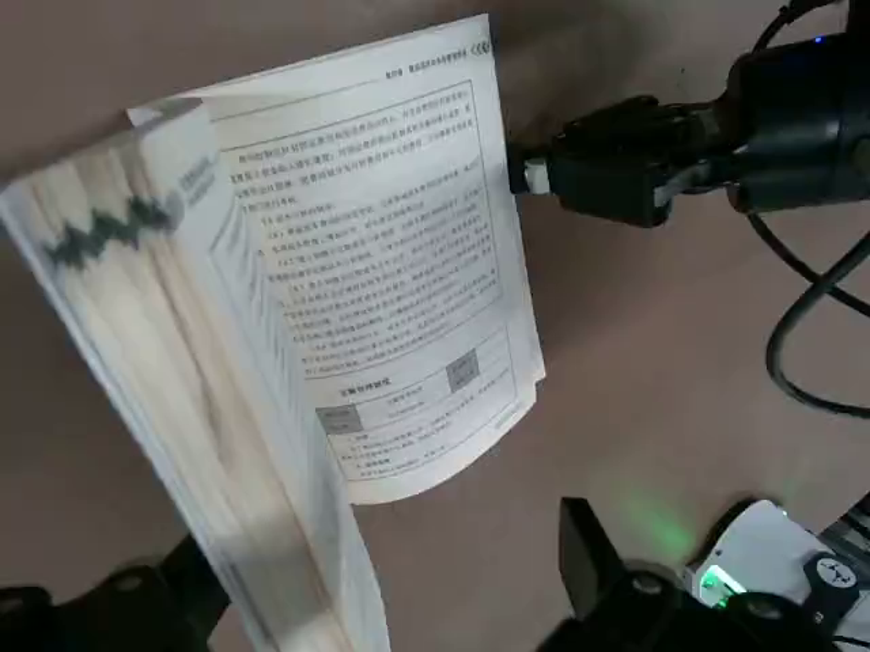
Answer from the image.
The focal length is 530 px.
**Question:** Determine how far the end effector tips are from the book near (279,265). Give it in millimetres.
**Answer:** 131 millimetres

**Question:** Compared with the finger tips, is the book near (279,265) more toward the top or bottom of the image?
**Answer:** top

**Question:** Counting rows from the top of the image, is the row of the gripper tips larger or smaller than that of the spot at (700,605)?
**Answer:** smaller

